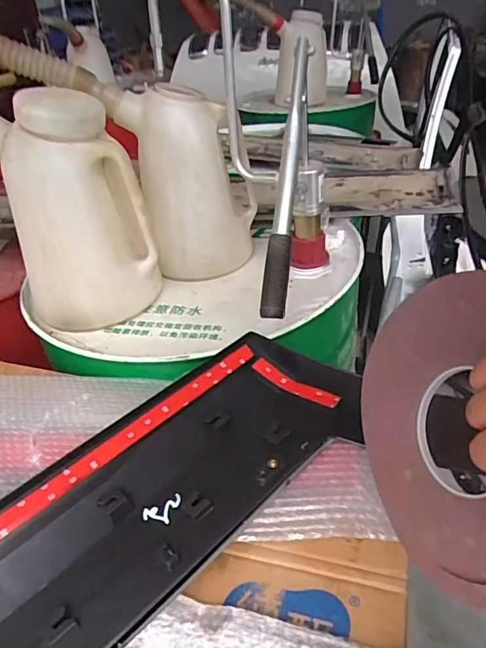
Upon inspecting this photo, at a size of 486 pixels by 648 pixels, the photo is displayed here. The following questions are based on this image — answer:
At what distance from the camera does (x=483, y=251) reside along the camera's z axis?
2031mm

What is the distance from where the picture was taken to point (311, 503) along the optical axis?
0.43m

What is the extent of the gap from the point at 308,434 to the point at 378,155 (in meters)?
0.89

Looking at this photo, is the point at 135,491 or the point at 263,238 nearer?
the point at 135,491

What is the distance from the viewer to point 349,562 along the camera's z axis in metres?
0.42

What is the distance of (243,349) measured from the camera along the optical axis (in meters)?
0.56

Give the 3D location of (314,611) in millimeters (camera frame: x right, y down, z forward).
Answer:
(58, 235, 391)

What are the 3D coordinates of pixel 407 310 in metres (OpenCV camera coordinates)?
(0.117, -0.010, 0.340)

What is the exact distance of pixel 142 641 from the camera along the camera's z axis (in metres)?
0.37

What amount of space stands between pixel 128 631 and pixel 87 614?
3.4 cm

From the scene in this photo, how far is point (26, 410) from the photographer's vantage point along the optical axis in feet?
1.85

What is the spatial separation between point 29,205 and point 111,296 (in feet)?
0.52

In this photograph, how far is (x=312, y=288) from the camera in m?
0.73

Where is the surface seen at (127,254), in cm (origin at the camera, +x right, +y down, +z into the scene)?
(-16.7, -10.1, 69.1)

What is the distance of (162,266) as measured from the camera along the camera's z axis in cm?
78.3

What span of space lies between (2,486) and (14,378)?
7.88 inches

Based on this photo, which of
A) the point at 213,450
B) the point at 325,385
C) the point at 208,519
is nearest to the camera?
the point at 208,519

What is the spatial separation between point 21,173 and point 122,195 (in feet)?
0.45

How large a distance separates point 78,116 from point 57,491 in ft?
1.40

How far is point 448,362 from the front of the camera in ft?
1.04

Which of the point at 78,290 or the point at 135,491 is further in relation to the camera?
the point at 78,290

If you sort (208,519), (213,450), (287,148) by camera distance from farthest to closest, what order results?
(287,148) > (213,450) > (208,519)

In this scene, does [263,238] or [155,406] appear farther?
[263,238]
